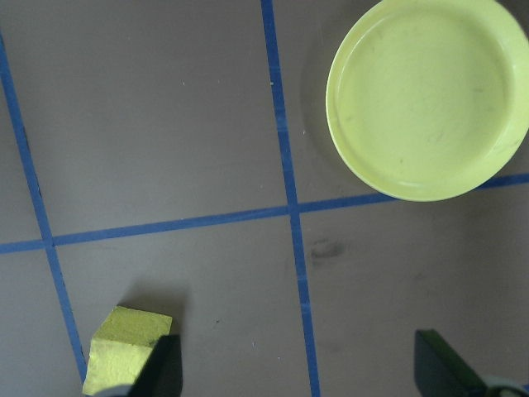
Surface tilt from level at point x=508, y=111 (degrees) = 20
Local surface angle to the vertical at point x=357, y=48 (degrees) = 76
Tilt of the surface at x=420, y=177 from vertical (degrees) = 77
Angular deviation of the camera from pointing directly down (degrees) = 13
